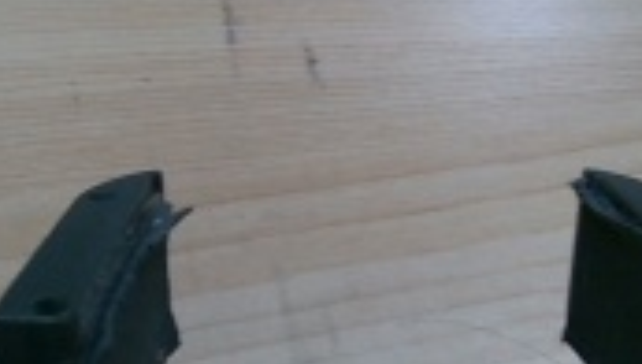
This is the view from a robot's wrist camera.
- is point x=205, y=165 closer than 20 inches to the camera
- yes
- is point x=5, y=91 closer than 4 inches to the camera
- no
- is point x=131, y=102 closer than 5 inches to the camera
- no
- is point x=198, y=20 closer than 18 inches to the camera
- yes
